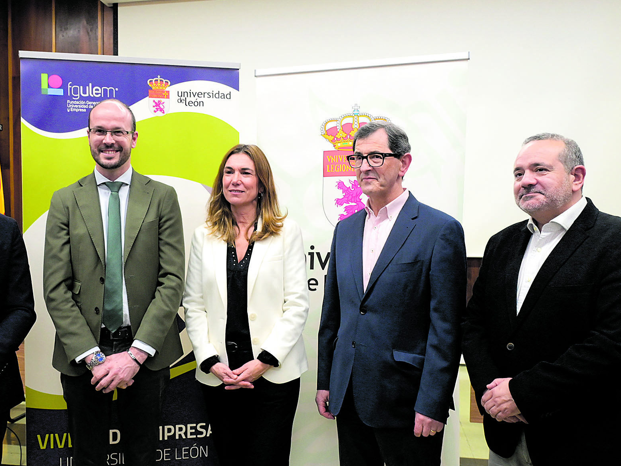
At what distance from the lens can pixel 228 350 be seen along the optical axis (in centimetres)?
207

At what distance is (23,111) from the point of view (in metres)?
2.23

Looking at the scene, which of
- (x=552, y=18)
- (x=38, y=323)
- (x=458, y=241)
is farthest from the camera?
(x=552, y=18)

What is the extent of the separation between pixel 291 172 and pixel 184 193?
1.70 feet

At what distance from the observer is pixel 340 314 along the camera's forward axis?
2.10m

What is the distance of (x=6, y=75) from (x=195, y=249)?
4.94 metres

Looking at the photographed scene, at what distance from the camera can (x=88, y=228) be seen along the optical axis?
2.03 metres

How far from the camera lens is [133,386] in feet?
6.61

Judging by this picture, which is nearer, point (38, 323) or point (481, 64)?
point (38, 323)

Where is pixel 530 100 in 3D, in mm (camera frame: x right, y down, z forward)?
(2074, -1260, 5448)

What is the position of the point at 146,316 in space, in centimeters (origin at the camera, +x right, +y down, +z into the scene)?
(-64, 33, 200)

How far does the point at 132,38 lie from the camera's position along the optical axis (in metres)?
5.63

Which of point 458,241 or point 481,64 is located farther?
point 481,64

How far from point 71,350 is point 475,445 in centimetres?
317

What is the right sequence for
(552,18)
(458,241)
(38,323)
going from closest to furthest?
(458,241) < (38,323) < (552,18)

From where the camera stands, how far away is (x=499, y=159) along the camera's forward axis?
5.51 m

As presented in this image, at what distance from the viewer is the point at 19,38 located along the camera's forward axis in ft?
18.8

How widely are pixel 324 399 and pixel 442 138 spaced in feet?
3.97

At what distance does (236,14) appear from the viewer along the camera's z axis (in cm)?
555

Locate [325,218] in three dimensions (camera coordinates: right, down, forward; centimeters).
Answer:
(6, -7, 246)

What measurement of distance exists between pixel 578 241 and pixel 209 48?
477 cm

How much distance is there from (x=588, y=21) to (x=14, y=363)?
5592 millimetres
